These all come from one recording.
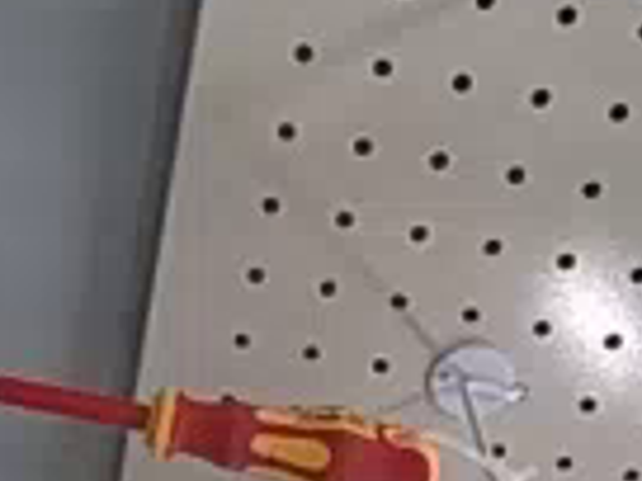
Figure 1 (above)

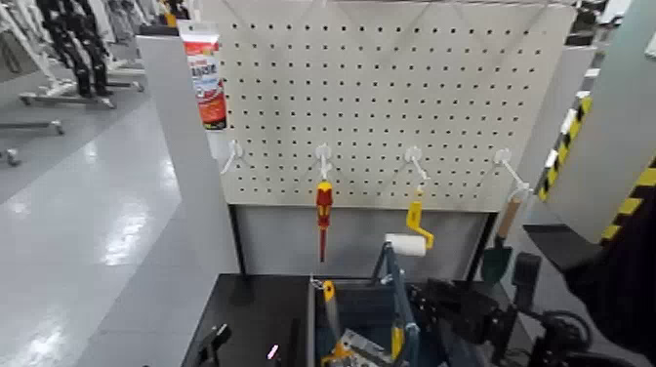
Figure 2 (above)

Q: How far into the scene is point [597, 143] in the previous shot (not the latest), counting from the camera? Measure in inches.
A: 15.8 inches
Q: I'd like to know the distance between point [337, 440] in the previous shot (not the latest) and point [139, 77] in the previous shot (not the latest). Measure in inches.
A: 6.6 inches
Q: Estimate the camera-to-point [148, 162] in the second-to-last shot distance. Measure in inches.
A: 16.7 inches
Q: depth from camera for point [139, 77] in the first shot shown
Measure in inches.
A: 16.3 inches
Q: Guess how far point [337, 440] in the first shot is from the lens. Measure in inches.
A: 13.7 inches
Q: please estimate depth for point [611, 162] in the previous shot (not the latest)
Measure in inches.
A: 15.9 inches
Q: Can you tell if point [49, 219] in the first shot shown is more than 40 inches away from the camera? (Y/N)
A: N
